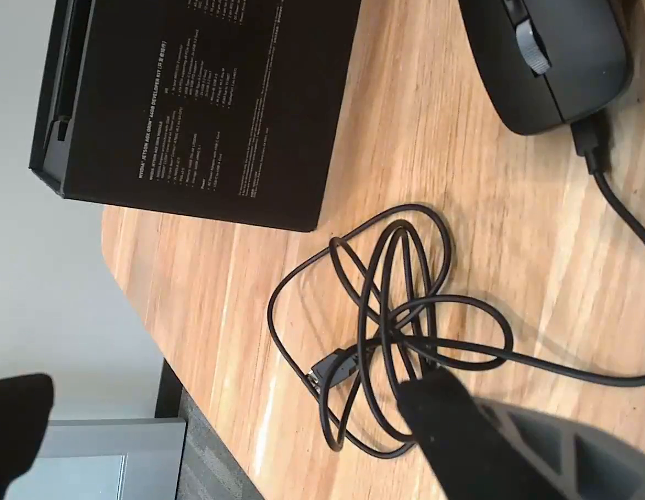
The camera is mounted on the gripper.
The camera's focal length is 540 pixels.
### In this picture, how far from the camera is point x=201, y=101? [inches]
10.8

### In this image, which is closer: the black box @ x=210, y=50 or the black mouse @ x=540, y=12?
black mouse

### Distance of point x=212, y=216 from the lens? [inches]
11.5

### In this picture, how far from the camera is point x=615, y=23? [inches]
6.6

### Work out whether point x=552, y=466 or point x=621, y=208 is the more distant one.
point x=621, y=208

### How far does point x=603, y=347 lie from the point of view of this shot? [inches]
7.5

